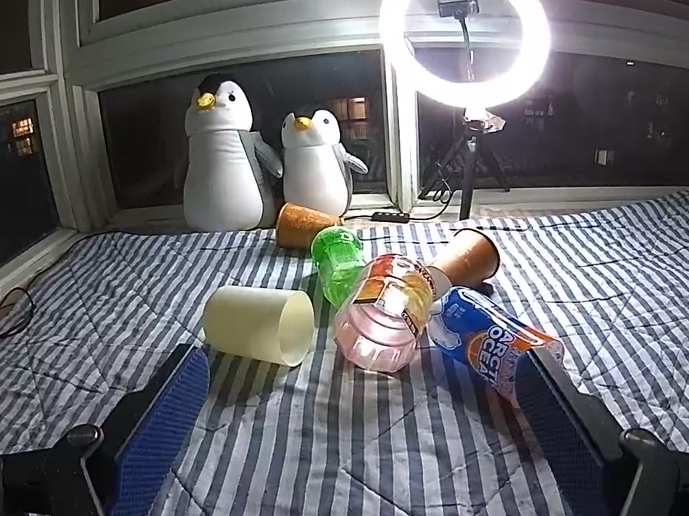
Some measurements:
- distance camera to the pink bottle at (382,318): 360mm
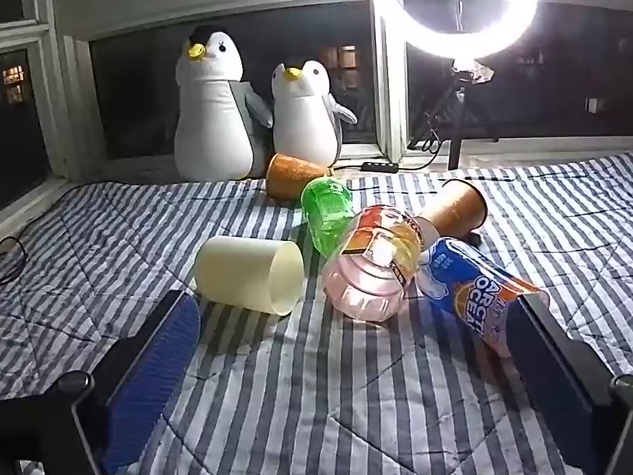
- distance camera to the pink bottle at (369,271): 366mm
